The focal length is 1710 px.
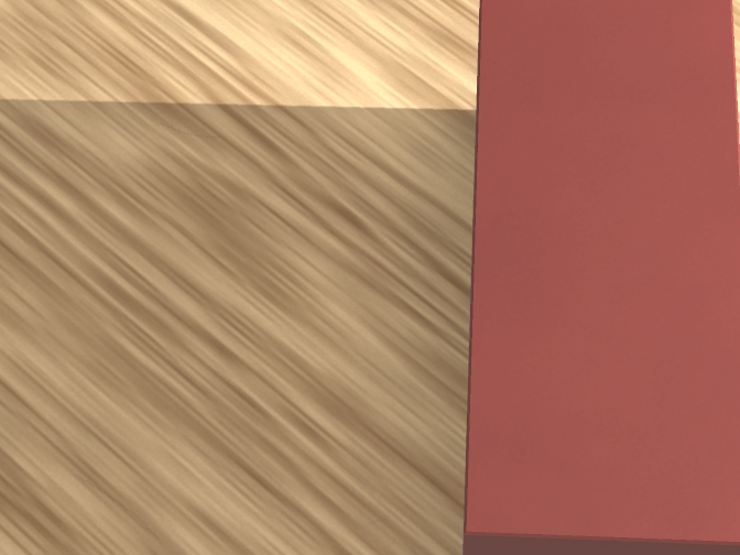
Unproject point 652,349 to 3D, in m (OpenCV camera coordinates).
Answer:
(0.059, 0.015, 0.357)

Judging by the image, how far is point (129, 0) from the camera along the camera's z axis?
19.42 inches

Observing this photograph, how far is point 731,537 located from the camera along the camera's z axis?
1.110 feet

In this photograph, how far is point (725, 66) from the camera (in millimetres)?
389

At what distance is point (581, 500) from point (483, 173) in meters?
0.08

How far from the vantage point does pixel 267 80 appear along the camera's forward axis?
0.48 m

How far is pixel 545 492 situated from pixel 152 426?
0.13 meters

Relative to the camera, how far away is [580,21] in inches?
15.58

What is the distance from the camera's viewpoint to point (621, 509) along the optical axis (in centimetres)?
34.2

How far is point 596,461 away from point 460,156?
0.458 ft

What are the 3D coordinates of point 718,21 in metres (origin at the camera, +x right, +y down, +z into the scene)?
(0.081, -0.059, 0.394)

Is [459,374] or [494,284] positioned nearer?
[494,284]

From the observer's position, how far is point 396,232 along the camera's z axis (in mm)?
456

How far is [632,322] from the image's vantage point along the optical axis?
1.183 ft

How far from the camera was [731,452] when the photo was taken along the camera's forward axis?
13.64 inches

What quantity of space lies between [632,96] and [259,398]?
4.87 inches

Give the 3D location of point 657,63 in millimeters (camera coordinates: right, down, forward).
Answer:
(66, -49, 390)

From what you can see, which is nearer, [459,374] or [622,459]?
[622,459]
